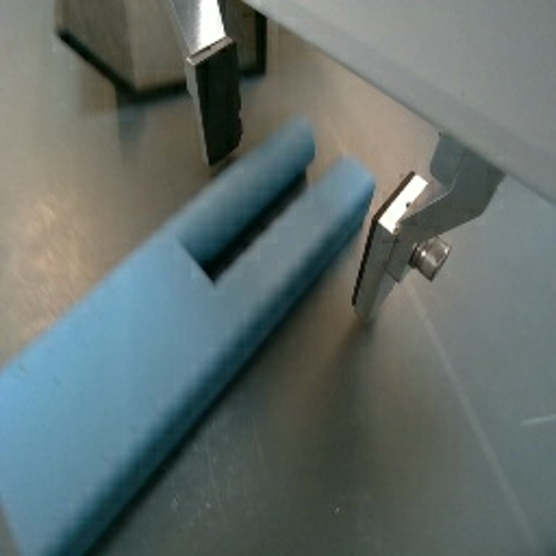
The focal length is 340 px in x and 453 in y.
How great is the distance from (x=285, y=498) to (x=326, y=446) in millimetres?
19

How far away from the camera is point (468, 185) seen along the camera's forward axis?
0.082 meters

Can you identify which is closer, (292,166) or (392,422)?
(392,422)

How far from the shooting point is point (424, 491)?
0.111 meters

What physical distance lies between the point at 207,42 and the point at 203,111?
0.022 m

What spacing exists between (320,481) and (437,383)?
2.08 inches

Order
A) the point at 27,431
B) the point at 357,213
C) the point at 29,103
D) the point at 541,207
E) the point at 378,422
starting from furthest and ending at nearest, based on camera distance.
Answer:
the point at 29,103, the point at 541,207, the point at 357,213, the point at 378,422, the point at 27,431

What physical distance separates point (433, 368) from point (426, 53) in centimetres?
9.8

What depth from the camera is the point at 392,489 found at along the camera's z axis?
0.111 meters

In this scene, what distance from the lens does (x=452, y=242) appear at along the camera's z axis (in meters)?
0.155

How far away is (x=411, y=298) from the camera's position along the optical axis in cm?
14.2

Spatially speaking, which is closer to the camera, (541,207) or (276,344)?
(276,344)

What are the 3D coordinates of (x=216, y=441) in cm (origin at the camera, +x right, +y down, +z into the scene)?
(-1.9, 4.3, 11.7)

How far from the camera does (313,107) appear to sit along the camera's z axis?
0.194 meters

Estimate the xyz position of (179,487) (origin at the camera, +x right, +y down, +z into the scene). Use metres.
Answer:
(-0.030, 0.052, 0.111)

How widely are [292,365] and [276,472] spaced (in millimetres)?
29

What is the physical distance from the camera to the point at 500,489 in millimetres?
112

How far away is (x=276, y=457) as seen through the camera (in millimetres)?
115

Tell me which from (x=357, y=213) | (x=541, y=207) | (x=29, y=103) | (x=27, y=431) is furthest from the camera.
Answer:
(x=29, y=103)

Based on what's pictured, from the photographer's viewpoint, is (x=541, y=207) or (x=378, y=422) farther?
(x=541, y=207)

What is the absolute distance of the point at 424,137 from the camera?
185mm

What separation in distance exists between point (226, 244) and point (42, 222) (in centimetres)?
8.9

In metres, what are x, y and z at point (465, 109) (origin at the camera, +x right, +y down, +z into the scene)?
(0.032, -0.021, 0.055)
